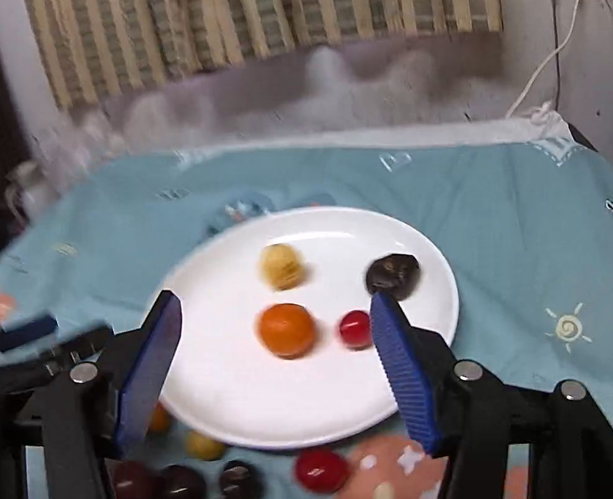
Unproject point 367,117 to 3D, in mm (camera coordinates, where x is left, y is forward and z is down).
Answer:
(-182, 1047, -376)

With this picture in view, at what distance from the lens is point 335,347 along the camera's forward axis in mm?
291

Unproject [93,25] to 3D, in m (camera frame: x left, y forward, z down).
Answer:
(0.677, 0.917, -0.695)

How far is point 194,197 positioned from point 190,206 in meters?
0.022

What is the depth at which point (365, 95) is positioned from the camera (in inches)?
39.56

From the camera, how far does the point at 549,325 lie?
24.8cm

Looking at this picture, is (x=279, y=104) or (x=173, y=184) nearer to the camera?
(x=173, y=184)

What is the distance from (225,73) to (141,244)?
2.533ft

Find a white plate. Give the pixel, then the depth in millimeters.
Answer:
(234,390), 273 millimeters

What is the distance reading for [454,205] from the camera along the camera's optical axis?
0.397m

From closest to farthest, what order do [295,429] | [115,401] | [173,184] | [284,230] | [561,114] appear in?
[115,401], [295,429], [284,230], [173,184], [561,114]

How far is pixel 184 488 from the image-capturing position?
0.199 meters

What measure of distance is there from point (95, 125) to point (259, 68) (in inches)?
27.57

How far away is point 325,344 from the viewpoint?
0.967 ft

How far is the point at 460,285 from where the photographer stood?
0.307 meters

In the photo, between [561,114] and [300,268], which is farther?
[561,114]

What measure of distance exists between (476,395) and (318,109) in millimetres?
1080

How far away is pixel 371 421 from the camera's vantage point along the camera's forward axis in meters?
0.206
